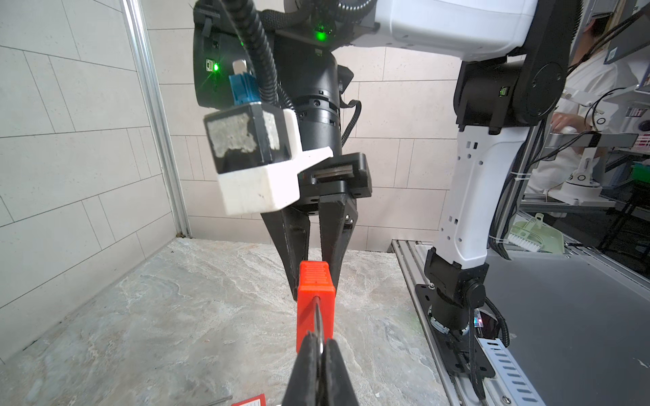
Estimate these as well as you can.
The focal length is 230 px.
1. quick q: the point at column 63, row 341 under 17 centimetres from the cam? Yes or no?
No.
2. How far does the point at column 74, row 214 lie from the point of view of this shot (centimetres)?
49.8 centimetres.
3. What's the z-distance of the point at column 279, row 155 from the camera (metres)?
0.109 metres.
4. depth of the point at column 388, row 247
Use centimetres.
Roughly 76.5 centimetres from the viewpoint.
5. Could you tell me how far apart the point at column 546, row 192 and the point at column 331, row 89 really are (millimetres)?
Best guess: 1304 millimetres.
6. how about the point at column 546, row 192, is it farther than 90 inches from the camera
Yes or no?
No.
